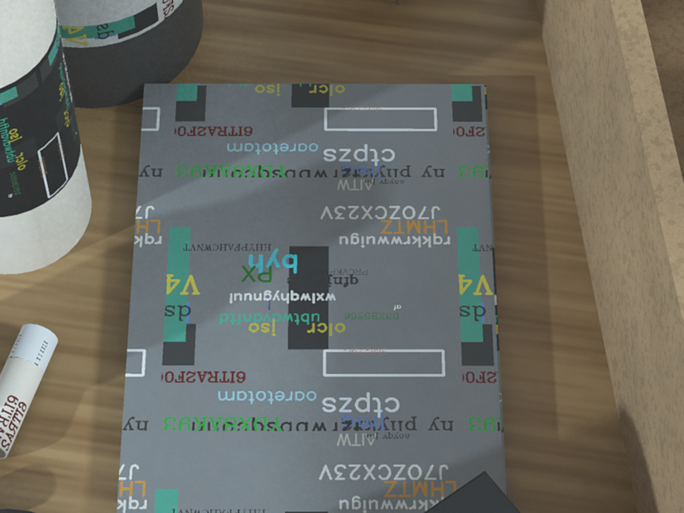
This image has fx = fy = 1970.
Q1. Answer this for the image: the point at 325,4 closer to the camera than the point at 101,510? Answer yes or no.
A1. no

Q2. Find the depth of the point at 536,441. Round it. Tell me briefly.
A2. The depth of the point at 536,441 is 72 centimetres.

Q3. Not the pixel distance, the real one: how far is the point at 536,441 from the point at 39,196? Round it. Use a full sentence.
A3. The Euclidean distance from the point at 536,441 to the point at 39,196 measures 20 centimetres.

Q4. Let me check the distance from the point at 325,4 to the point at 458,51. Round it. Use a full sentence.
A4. The vector from the point at 325,4 to the point at 458,51 has a length of 6 centimetres.

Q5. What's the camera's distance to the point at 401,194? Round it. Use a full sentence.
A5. The range from the camera to the point at 401,194 is 76 centimetres.

